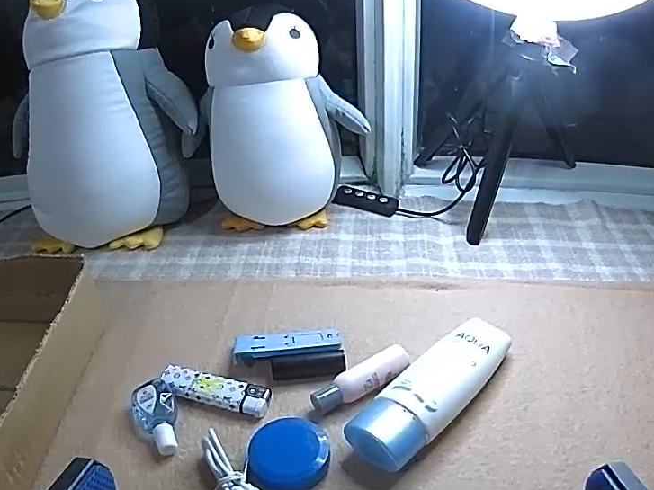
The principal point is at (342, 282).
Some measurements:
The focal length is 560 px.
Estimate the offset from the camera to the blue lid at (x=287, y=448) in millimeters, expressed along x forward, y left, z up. [325, 36, -86]
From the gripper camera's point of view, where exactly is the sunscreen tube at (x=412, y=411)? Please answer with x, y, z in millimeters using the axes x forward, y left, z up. [327, -39, -64]
